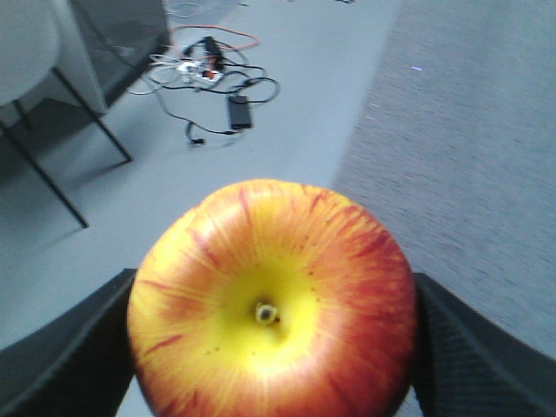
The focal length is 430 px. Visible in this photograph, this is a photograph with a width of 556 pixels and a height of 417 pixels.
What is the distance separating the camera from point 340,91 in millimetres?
2148

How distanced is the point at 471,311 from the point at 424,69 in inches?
27.92

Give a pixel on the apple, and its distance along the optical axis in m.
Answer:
(278, 261), 0.099 m

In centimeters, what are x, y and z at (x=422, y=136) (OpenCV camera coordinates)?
(20.8, -8.3, 61.2)

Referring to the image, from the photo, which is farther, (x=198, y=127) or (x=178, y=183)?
(x=198, y=127)

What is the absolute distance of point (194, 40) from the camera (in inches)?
96.49

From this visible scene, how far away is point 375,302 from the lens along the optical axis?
9.2 cm

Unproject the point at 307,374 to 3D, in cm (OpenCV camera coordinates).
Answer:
(0.6, 3.6, 8.6)

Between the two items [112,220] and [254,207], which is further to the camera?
[112,220]

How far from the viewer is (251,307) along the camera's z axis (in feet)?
0.32

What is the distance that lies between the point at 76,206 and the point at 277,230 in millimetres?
1674

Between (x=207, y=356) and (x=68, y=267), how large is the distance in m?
1.52

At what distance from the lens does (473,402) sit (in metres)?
0.08

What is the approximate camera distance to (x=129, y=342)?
0.323 ft

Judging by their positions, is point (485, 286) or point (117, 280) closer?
point (117, 280)

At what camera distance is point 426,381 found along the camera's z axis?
95 millimetres

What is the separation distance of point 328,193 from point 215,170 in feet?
5.44

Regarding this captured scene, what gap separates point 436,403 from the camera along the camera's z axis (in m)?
0.09
